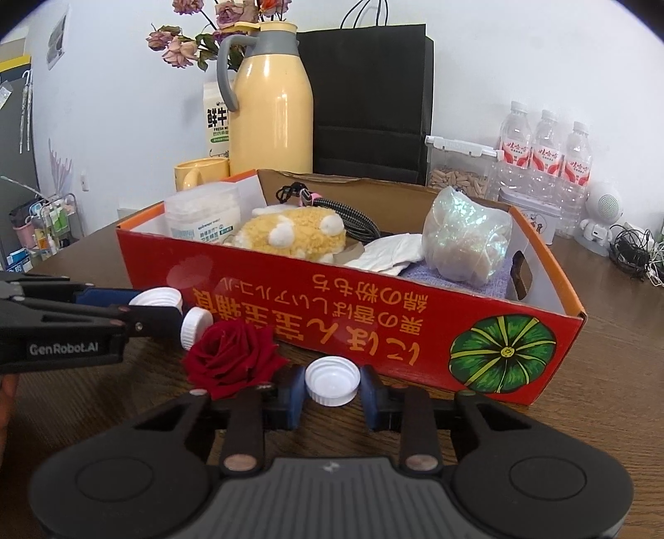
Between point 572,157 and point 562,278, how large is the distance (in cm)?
43.1

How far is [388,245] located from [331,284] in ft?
0.43

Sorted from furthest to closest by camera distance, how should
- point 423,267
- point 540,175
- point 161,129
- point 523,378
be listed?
1. point 161,129
2. point 540,175
3. point 423,267
4. point 523,378

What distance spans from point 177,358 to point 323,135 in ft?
1.55

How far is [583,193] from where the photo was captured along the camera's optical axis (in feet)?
1.28

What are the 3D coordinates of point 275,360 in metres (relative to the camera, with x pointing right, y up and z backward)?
(-0.030, -0.032, -0.160)

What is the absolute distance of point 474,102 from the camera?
448mm

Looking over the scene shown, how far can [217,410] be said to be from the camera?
85mm

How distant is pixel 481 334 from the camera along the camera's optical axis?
14.2 centimetres

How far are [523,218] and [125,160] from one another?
127.7 centimetres

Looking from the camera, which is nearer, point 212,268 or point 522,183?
point 212,268

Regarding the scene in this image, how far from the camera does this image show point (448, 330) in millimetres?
147

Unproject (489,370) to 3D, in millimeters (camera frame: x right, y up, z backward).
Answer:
(86, -40, -152)

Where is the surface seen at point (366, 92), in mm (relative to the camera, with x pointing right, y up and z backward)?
(57, 347, -432)

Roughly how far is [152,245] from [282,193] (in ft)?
0.46

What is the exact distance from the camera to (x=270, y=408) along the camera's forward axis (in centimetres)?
9.0

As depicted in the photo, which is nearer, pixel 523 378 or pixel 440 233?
pixel 523 378

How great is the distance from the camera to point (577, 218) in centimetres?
42.5

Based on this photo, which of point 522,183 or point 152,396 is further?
point 522,183

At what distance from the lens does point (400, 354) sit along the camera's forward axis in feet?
0.55

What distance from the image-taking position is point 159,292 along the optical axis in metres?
0.19

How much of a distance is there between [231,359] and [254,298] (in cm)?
4.5

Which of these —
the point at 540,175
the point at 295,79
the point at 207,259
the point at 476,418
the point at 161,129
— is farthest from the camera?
the point at 161,129
